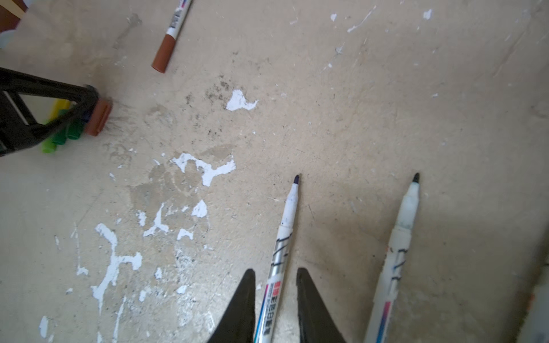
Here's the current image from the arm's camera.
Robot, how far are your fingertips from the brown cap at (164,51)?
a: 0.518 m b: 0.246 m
b
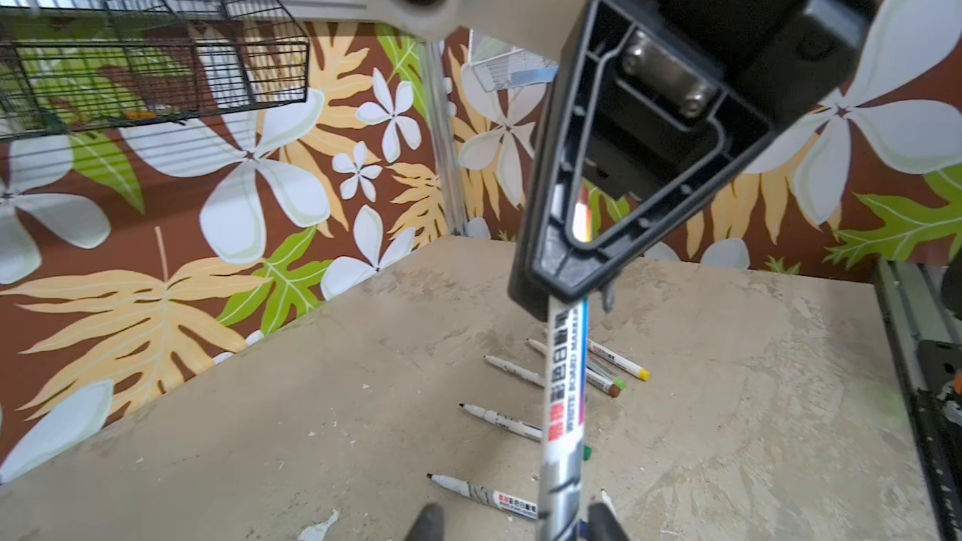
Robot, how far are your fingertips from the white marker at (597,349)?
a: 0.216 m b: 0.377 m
b
